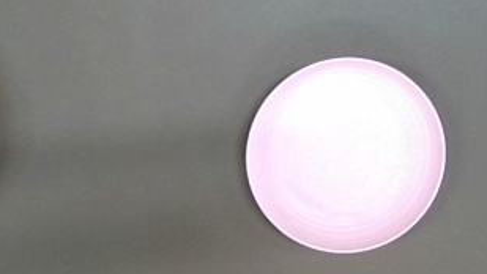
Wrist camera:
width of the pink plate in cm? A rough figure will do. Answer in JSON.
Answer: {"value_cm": 20}
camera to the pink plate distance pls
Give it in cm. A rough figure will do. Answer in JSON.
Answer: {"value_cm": 62}
